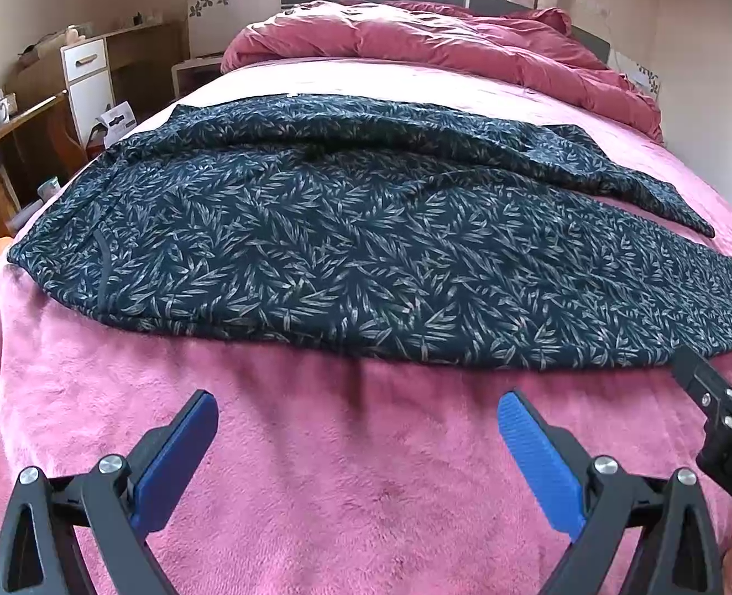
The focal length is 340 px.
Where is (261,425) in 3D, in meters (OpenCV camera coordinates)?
(-0.049, 0.060, 0.148)

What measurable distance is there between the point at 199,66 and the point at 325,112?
1.57m

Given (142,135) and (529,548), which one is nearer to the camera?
(529,548)

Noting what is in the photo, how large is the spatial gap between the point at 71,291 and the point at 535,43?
166.1 cm

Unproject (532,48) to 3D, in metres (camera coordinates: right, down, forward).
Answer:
(0.704, -1.041, 1.028)

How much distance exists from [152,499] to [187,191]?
22.1 cm

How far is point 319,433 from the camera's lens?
14.9cm

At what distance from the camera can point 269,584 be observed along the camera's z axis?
9.6cm

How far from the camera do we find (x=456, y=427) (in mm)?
155

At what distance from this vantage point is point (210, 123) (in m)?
0.28

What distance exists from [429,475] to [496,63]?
1.15 meters

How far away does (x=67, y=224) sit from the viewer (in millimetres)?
202

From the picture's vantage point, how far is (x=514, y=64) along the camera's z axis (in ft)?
2.77

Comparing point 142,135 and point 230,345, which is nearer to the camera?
point 230,345

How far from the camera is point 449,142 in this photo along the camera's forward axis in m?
0.30

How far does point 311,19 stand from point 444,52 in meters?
0.42

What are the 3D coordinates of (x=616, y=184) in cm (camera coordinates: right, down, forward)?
(31.2, -14.0, 32.6)

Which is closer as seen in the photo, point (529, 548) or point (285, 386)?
point (529, 548)

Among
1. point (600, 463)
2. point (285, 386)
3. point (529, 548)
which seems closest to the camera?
point (600, 463)

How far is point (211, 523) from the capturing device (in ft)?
0.37

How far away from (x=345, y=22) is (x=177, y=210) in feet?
3.21

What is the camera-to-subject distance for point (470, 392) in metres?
0.17

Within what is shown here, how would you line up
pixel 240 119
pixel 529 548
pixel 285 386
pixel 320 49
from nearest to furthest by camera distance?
pixel 529 548
pixel 285 386
pixel 240 119
pixel 320 49
